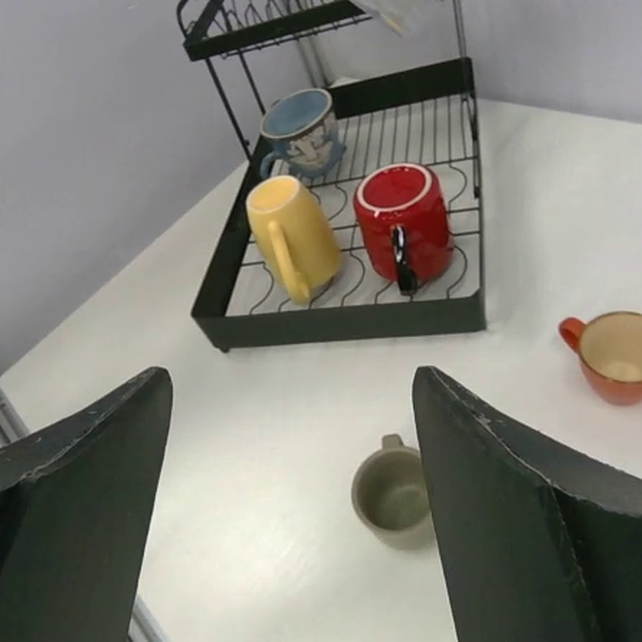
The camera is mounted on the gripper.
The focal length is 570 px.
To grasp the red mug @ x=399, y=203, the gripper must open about 0.079 meters.
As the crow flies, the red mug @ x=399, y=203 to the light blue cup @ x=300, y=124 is 0.218 meters.
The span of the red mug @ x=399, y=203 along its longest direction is 0.117 meters.
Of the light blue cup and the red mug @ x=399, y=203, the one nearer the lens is the red mug.
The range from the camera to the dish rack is 0.767 meters.
